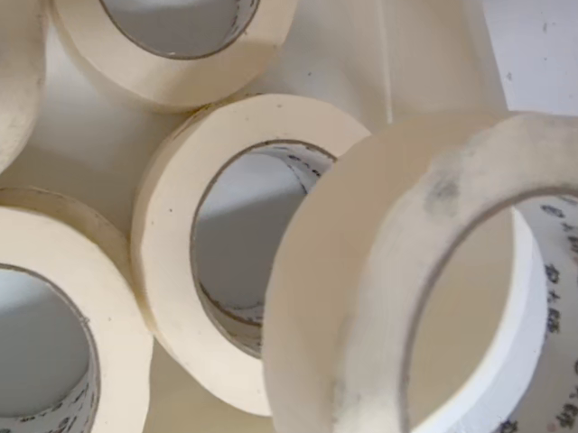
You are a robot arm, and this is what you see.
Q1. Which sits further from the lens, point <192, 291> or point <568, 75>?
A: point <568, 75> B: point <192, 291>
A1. A

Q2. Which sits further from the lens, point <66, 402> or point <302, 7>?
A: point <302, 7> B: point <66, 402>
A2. A

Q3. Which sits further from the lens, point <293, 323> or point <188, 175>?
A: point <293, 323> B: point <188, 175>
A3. B

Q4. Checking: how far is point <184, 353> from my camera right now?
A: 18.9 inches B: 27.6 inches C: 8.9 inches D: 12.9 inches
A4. C

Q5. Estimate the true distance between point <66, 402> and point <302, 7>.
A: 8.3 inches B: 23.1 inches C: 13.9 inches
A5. A

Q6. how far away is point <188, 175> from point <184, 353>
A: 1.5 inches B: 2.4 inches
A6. B

